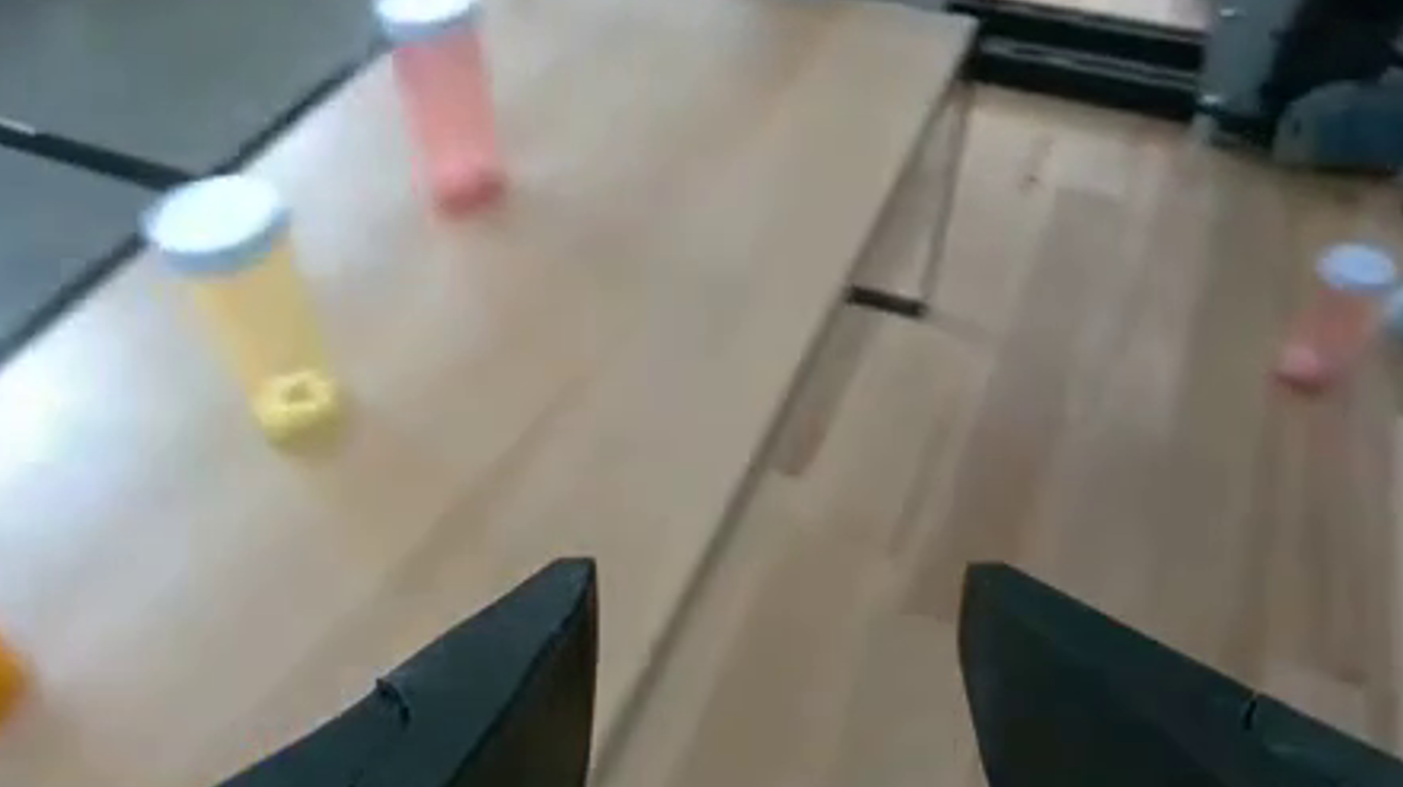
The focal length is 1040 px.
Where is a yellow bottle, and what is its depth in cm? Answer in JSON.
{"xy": [221, 221], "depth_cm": 21.3}
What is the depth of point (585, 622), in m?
0.092
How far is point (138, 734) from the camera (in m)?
0.195
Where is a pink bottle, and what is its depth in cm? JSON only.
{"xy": [425, 7], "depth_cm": 27.4}
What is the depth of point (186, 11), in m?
2.502
